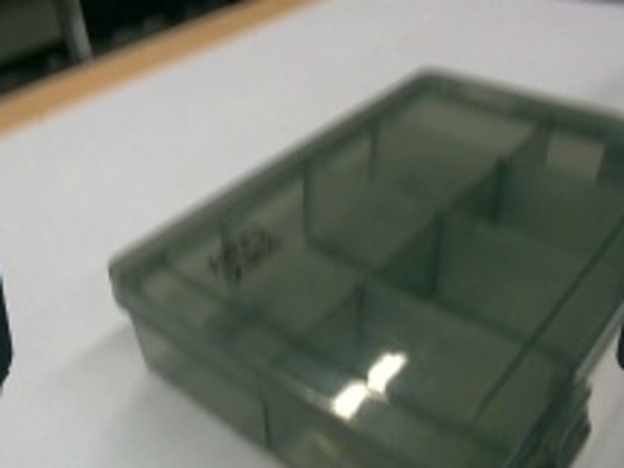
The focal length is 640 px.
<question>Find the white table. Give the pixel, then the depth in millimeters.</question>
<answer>89,181, 335 mm</answer>
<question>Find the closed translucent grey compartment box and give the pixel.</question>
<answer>428,342</answer>
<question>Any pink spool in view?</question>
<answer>nope</answer>
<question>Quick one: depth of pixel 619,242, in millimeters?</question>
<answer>about 206 mm</answer>
